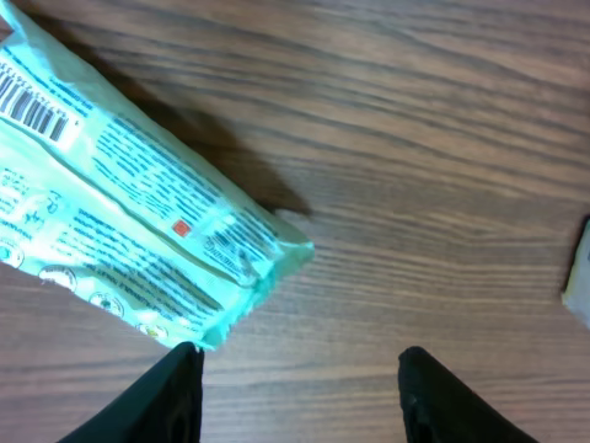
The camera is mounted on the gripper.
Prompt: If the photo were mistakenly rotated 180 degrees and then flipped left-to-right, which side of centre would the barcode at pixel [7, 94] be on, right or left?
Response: left

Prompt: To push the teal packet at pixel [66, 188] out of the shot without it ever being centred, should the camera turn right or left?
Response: right

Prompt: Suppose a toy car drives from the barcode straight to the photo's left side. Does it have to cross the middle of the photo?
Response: no

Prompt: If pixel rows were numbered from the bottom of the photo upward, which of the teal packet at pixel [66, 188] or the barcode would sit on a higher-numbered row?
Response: the barcode

